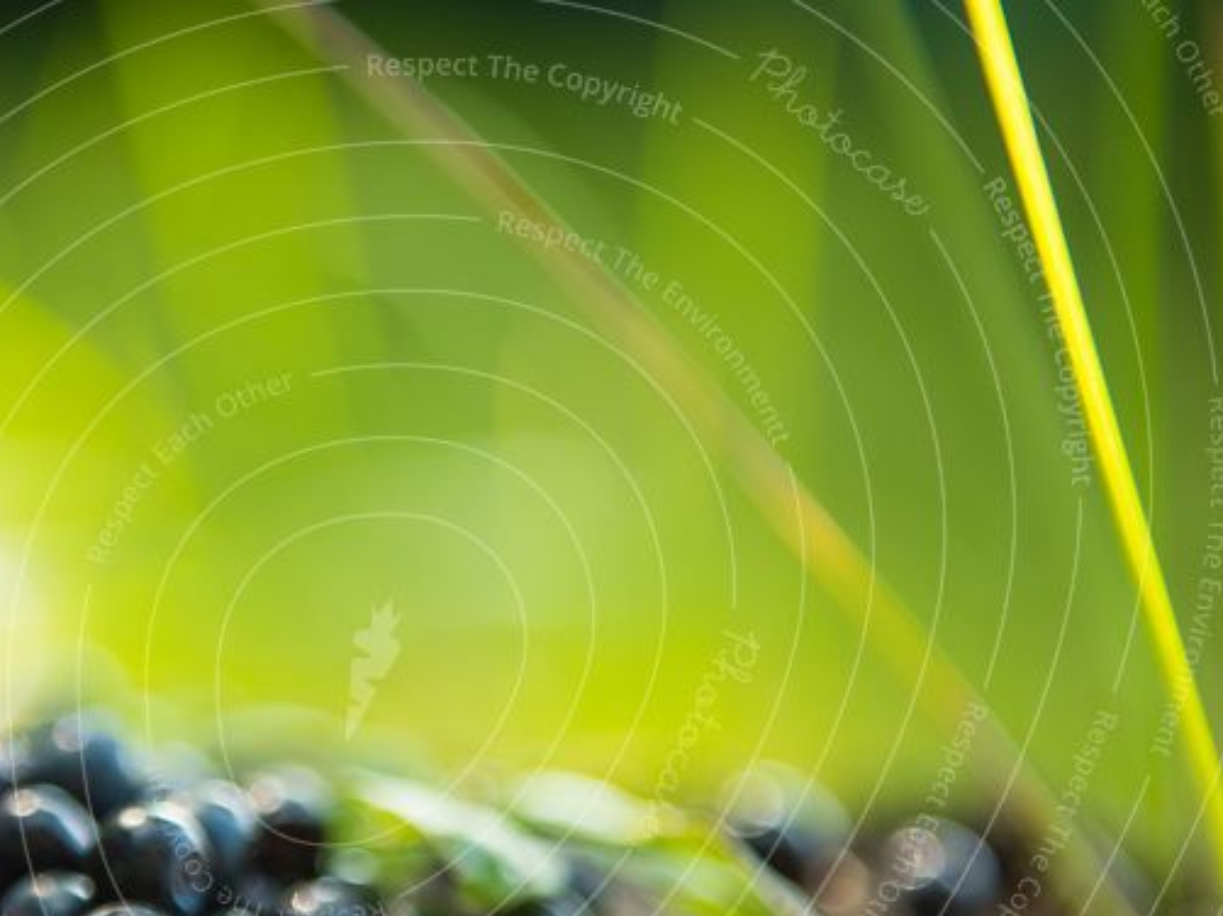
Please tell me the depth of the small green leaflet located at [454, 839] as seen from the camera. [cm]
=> 18.7 cm
